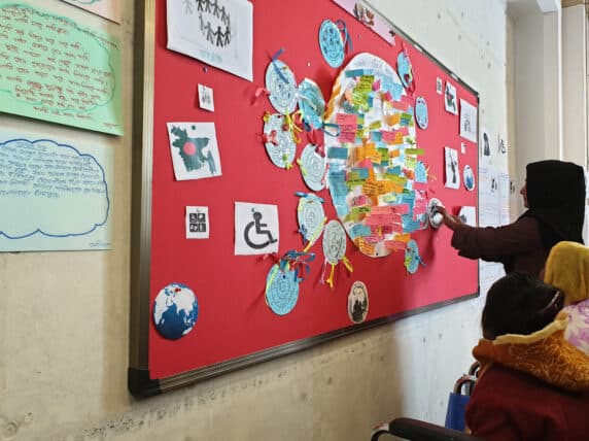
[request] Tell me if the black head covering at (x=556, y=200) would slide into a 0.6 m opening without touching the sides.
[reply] Yep
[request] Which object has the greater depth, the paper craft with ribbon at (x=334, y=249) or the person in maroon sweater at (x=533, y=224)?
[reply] The person in maroon sweater
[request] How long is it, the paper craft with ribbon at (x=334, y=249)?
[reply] About 0.25 m
